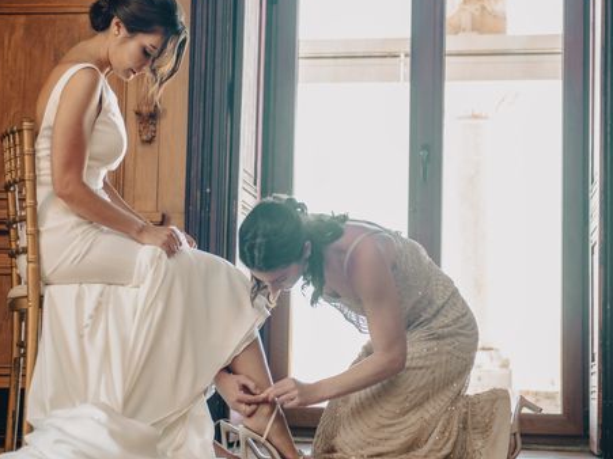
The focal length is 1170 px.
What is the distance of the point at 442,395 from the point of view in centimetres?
326

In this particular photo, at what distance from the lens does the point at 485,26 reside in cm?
780

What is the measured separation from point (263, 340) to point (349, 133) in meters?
1.73

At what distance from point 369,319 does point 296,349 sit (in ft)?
7.18

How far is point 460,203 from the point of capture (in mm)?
8656

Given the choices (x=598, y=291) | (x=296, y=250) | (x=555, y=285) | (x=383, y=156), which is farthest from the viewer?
(x=555, y=285)

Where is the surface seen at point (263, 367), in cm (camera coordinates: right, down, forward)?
(-12, 37, 317)

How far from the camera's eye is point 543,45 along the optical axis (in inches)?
289

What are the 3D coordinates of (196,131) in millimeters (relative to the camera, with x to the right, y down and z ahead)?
(-419, -375, 4436)

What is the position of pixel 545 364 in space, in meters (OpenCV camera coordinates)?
(1.65, 0.93, 8.08)

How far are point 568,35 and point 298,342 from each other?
1.79m

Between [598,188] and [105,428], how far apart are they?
223 cm

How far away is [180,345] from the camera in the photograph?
3.06m

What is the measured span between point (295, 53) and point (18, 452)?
2.52 m

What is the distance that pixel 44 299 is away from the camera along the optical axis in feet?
10.4

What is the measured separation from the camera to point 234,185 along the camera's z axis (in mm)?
4427

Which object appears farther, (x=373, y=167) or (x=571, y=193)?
(x=373, y=167)

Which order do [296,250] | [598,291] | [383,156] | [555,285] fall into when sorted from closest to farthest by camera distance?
[296,250], [598,291], [383,156], [555,285]

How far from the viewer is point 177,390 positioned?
3045 mm

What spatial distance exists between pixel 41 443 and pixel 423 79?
8.32 feet

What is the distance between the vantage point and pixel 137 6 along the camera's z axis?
10.7 ft

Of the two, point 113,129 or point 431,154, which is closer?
point 113,129

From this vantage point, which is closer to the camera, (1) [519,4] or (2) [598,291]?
(2) [598,291]
